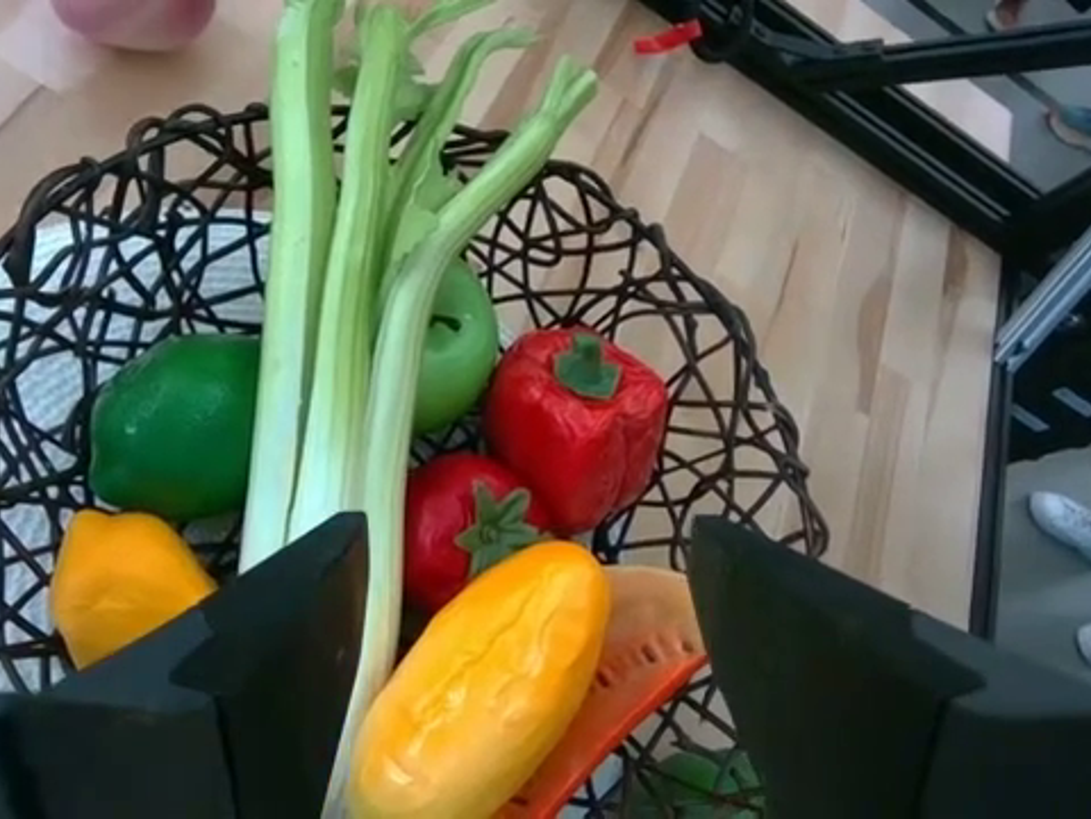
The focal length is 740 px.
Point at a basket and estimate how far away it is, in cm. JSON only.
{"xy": [128, 260], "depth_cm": 26.3}
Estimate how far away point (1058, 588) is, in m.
1.654
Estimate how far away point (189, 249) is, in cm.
28.4
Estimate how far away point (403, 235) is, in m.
0.244
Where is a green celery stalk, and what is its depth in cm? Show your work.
Pixel: (330, 474)
Opposite edges: (327, 268), (381, 276)
Span in pixels = √((381 - 327)² + (276 - 268)²) = 55 px
Real span ≈ 1.8 cm
Depth = focal length × real span / span in pixels = 740 × 1.8 / 55 = 24.2 cm
